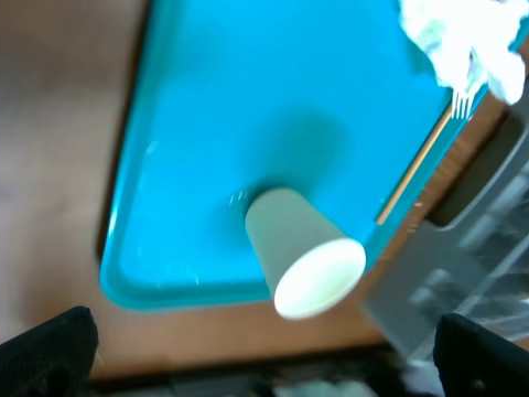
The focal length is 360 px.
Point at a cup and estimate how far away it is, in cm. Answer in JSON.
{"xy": [311, 258], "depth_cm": 24.0}
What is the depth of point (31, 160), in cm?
21.1
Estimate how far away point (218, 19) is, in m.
0.207
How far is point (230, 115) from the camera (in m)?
0.247
